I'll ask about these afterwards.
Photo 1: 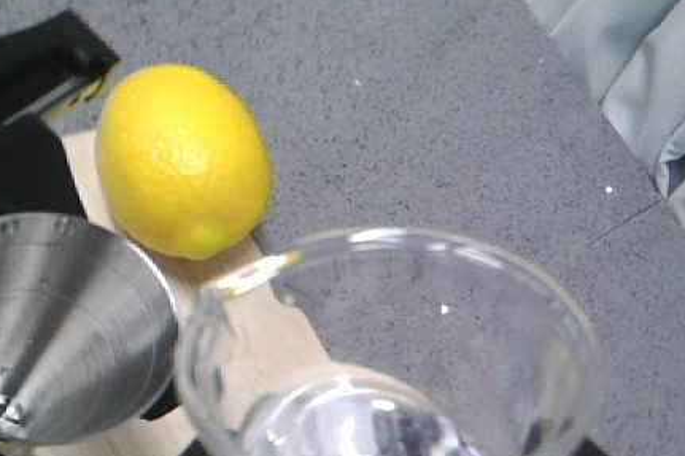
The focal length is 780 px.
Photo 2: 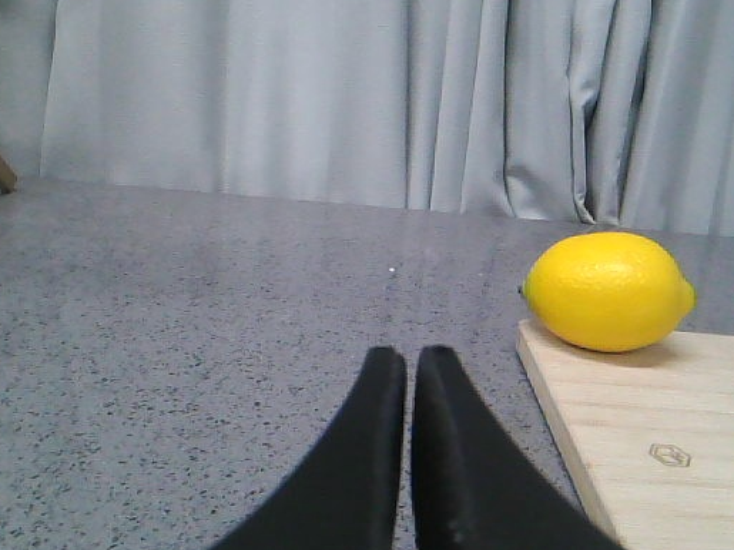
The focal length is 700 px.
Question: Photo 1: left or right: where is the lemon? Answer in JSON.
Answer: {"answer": "left"}

